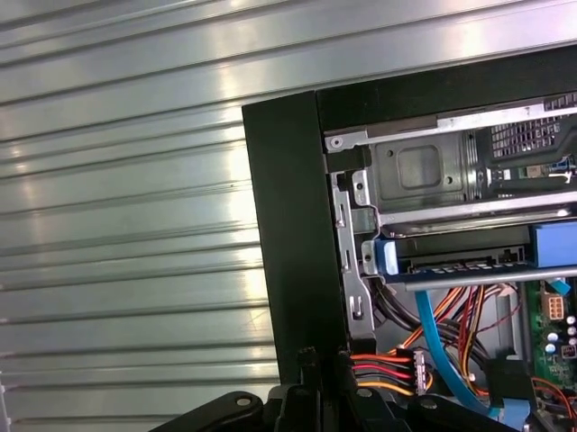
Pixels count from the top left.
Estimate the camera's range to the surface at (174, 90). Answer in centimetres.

Around 35.5 centimetres

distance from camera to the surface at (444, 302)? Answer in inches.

Around 10.4 inches

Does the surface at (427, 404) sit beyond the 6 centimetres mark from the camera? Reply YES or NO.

YES

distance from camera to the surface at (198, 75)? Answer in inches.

Around 13.8 inches

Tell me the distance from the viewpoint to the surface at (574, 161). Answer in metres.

Around 0.198 metres

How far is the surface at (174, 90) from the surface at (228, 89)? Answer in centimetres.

Around 5.6 centimetres

